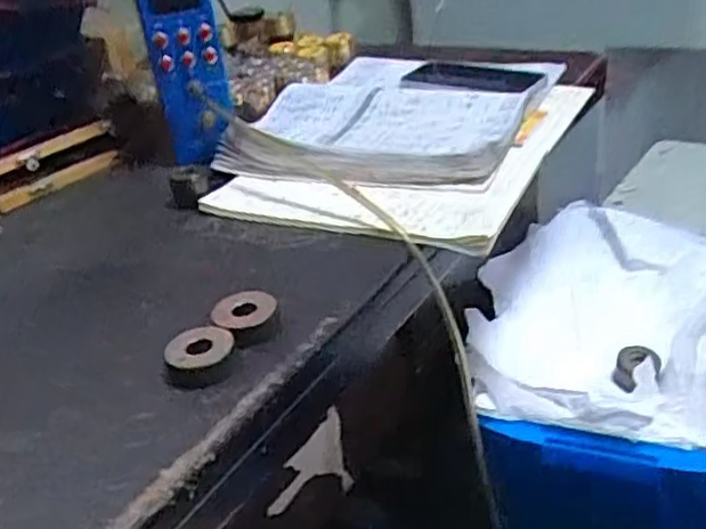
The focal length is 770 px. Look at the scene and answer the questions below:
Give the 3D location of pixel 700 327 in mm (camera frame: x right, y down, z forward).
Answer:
(340, 62, 746)

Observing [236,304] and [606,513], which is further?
[606,513]

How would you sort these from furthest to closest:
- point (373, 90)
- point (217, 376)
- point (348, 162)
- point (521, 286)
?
point (521, 286) → point (373, 90) → point (348, 162) → point (217, 376)

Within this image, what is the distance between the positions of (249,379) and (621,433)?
0.35 meters

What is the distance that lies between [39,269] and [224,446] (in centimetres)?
27.1

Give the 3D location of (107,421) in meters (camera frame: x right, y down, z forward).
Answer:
(-0.136, 0.087, 0.427)

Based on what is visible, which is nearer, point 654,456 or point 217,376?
point 217,376

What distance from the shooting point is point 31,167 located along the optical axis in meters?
0.70

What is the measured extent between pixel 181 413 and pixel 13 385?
0.12 m

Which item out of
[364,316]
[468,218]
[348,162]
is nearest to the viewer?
[364,316]

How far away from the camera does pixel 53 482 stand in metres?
0.39

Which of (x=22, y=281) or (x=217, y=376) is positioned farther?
(x=22, y=281)

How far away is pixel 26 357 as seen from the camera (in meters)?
0.49

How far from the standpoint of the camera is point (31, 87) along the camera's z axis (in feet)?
2.72

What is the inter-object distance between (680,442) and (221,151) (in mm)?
463

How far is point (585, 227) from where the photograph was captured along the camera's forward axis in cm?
87.3

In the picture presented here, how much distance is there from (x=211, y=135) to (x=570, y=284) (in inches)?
17.08

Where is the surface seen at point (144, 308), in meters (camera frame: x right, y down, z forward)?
(-0.142, 0.030, 0.524)

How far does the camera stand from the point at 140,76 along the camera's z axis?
0.97 m

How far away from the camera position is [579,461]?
0.65 m

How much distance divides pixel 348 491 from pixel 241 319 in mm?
282

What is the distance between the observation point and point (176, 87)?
2.257 feet

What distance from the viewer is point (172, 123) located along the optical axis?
0.71 m
